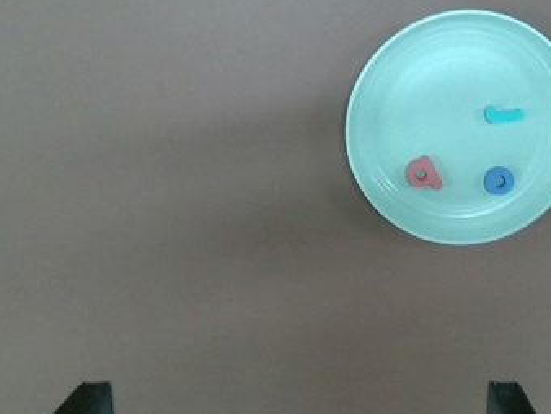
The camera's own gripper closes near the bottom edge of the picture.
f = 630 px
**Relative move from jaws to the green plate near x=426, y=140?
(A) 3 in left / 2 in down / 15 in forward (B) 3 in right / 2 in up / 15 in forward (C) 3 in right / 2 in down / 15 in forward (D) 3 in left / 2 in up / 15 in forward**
(B)

